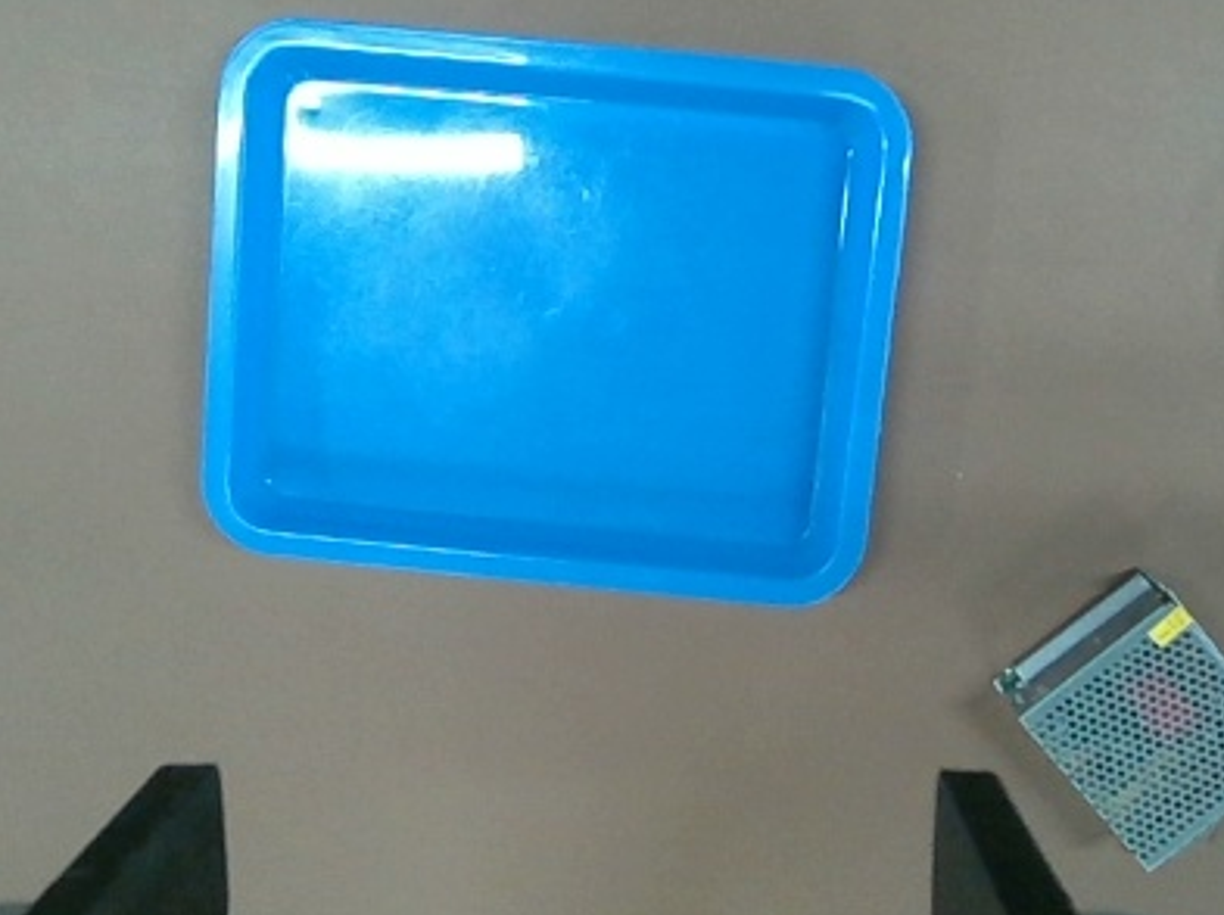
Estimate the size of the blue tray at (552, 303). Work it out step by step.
True span ≈ 33.4 cm
Edge pixels: (213, 280), (889, 343)
Span in the image = √((889 − 213)² + (343 − 280)²) = 679 px
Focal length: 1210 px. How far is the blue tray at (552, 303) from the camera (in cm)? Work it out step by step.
Depth = focal length × true span ÷ span in the image = 1210 × 33.4 ÷ 679 = 59.5 cm
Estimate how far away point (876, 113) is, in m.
0.57
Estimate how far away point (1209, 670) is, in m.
0.60
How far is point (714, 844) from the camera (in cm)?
65.3
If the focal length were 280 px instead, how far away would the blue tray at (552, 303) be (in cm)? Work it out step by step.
Depth = focal length × true span ÷ span in the image = 280 × 33.4 ÷ 679 = 13.8 cm
